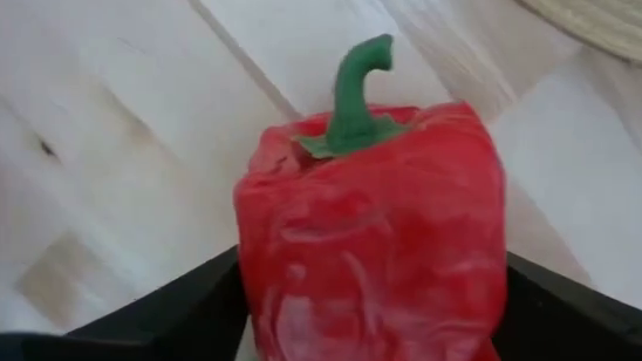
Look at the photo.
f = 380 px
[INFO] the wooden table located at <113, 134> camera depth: 14.1 centimetres
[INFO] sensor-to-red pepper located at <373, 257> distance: 7.7 centimetres
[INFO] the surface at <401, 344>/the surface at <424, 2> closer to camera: the surface at <401, 344>
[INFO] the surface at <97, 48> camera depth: 13.4 centimetres
